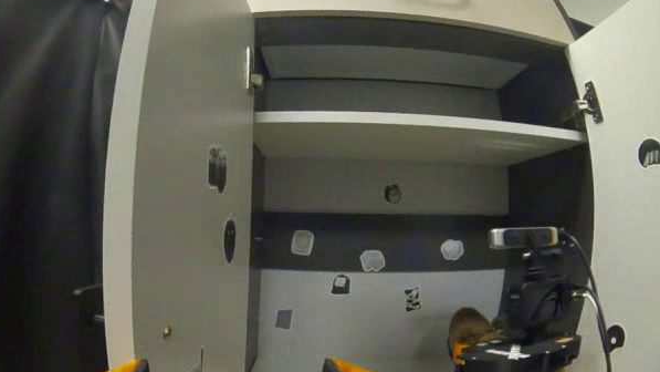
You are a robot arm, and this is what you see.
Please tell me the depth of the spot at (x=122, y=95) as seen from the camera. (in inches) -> 5.8
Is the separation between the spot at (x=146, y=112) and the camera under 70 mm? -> No.
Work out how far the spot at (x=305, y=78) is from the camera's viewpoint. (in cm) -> 72.6
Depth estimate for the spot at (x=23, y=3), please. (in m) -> 0.494
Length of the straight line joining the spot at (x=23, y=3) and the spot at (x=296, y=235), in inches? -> 35.5
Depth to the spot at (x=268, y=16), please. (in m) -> 0.482
